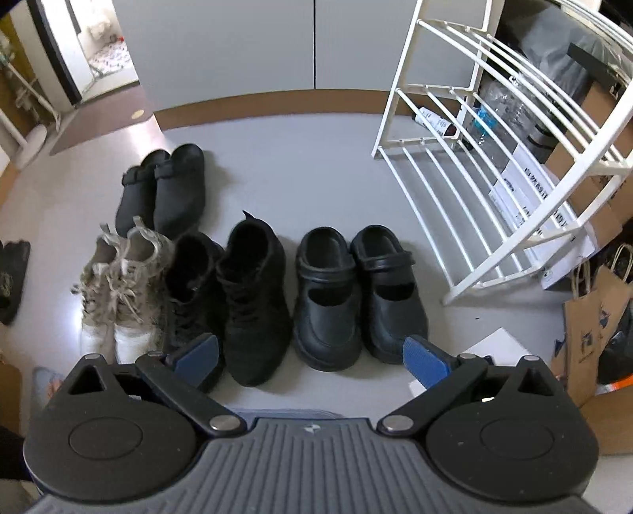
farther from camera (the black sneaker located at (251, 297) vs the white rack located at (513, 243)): the black sneaker
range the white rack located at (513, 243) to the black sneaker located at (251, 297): 15.8 inches
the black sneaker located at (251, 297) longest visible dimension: 11.6 inches
